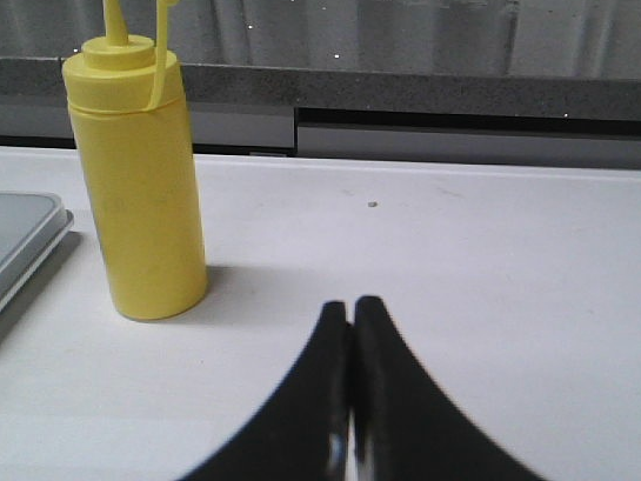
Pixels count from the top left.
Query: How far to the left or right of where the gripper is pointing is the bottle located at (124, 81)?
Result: left 4.8 inches
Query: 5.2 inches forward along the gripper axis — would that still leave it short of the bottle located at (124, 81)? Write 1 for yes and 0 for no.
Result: 1
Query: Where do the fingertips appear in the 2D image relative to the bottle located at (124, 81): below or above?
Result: below
